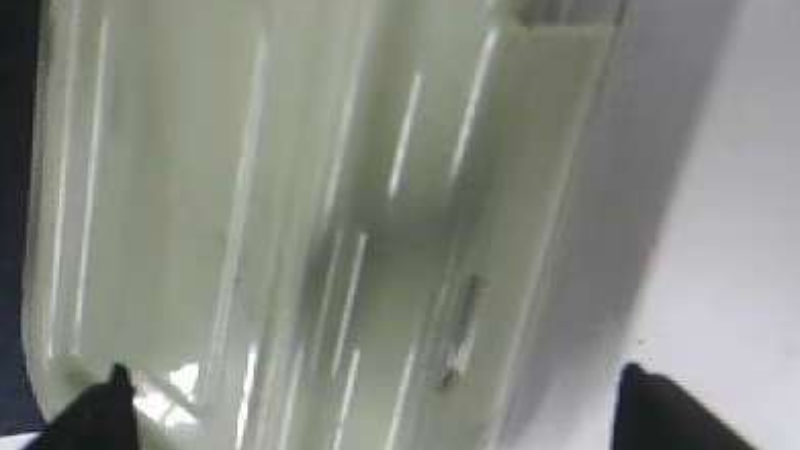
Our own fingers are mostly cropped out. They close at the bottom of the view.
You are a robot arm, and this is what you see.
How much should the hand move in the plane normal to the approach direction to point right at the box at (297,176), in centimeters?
The gripper should go 1.0 centimeters to the left and 2.0 centimeters up.
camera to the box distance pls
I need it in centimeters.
I'd say 14.1 centimeters.
